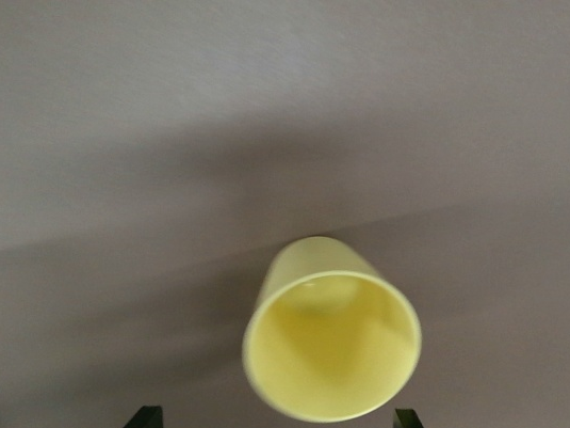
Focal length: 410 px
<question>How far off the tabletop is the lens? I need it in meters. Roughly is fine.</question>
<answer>0.24</answer>
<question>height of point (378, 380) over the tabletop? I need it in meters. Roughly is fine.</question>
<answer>0.07</answer>
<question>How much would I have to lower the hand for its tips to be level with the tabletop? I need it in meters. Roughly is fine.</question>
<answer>0.11</answer>
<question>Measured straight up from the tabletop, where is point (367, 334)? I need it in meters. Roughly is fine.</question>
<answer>0.04</answer>
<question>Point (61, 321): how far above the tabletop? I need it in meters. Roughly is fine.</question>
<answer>0.00</answer>
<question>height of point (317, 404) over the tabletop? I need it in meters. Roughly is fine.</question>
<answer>0.07</answer>
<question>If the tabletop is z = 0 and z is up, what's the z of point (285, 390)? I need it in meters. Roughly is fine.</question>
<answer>0.07</answer>
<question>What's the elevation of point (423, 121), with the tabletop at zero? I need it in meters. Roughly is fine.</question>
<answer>0.00</answer>
